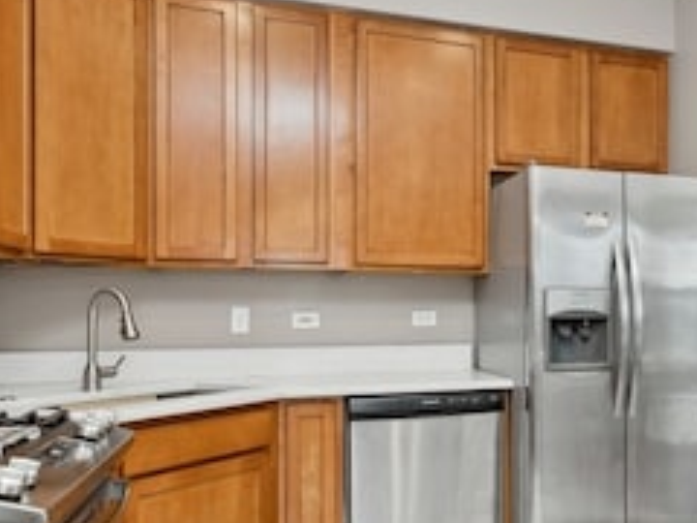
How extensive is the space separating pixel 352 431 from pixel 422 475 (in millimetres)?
322

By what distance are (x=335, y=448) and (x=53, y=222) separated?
1221mm

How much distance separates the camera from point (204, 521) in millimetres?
2583

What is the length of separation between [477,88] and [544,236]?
0.86 meters

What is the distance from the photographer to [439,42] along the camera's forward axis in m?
3.27

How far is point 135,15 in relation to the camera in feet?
10.1

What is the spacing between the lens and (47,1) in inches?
110

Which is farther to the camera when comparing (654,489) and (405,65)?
(405,65)

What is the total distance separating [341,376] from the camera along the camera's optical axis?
327 centimetres

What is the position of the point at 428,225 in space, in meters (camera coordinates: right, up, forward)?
(0.38, 0.15, 3.22)

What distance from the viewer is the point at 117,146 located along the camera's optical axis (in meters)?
2.96

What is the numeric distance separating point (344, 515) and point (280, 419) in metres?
0.44

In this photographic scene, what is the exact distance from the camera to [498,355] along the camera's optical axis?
311cm

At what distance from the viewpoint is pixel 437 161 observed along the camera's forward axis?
10.6 feet

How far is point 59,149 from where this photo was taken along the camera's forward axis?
278 cm

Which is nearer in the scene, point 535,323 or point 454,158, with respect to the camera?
point 535,323

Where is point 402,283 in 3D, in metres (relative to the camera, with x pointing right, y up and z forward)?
(0.29, -0.11, 3.52)

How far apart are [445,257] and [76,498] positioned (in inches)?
77.5

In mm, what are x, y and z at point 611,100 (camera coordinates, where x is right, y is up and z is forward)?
(1269, 771, 3366)

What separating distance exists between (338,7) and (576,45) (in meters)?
1.09
